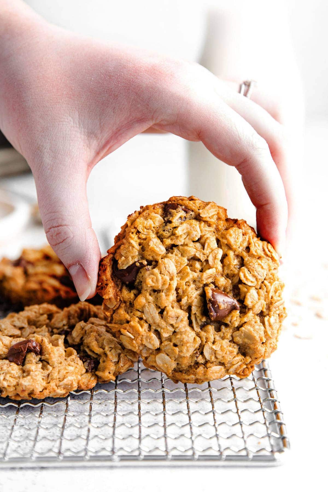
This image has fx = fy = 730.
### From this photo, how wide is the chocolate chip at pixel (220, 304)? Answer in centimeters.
1.4 cm

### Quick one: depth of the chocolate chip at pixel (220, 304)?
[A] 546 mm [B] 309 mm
B

